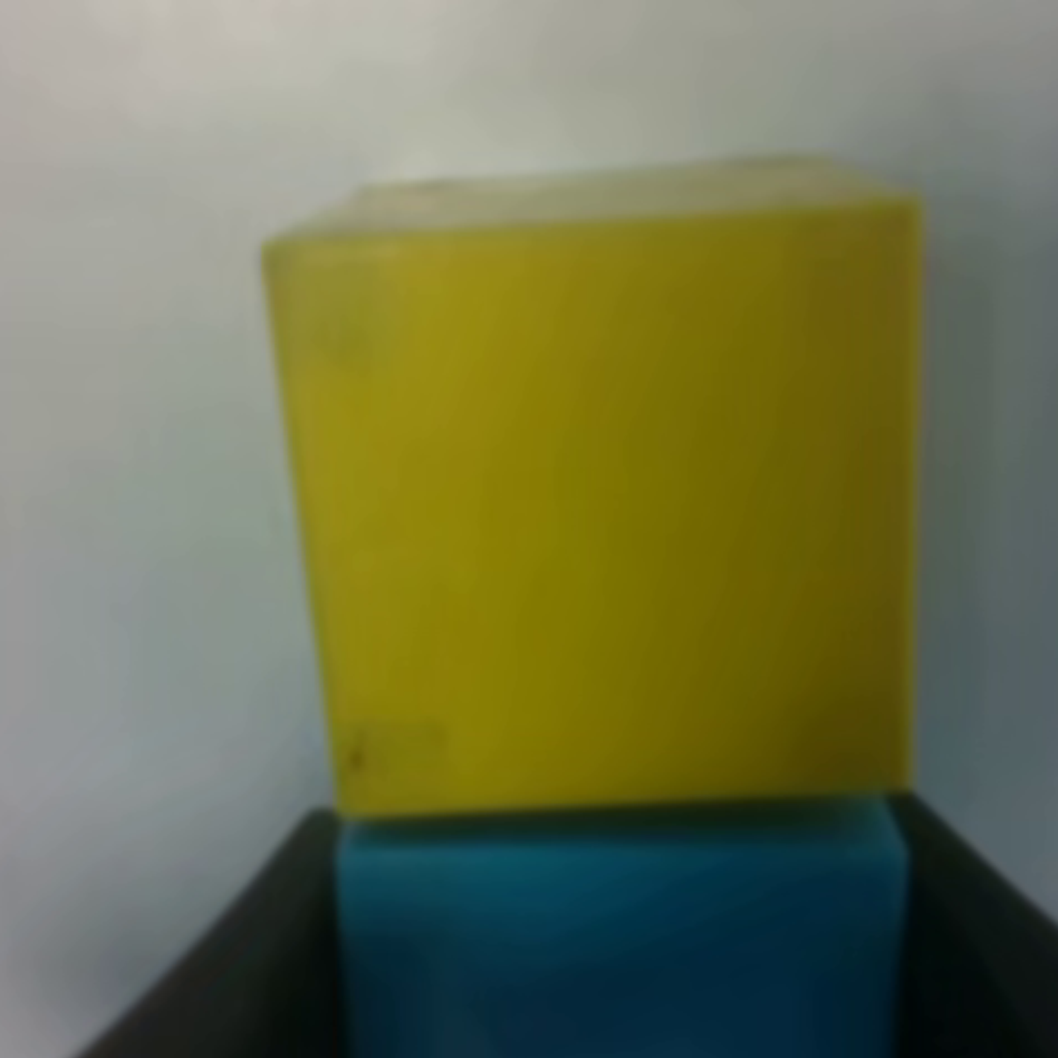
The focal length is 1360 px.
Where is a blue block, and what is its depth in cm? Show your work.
Location: (614, 940)
Opposite edges: (340, 934), (900, 934)
Span in pixels = 900 - 340 = 560 px
Real span: about 4.1 cm
Distance from the camera = focal length * real span / span in pixels = 1360 * 4.1 / 560 = 10.0 cm
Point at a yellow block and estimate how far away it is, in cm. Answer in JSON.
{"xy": [603, 478], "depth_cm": 8.7}
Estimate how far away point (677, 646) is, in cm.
9.1
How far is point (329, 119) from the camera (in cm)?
11.8
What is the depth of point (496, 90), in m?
0.117
